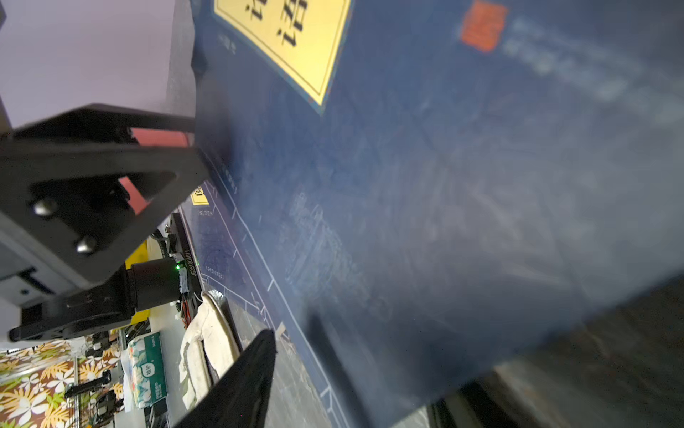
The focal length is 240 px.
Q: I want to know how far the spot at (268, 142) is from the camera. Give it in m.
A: Close to 0.121 meters.
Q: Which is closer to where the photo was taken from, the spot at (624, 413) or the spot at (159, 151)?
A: The spot at (624, 413), I think.
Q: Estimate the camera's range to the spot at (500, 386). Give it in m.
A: Roughly 0.083 meters.
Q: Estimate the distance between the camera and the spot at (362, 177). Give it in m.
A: It's roughly 0.080 meters from the lens.
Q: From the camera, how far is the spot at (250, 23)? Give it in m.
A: The spot at (250, 23) sits about 0.114 meters away.
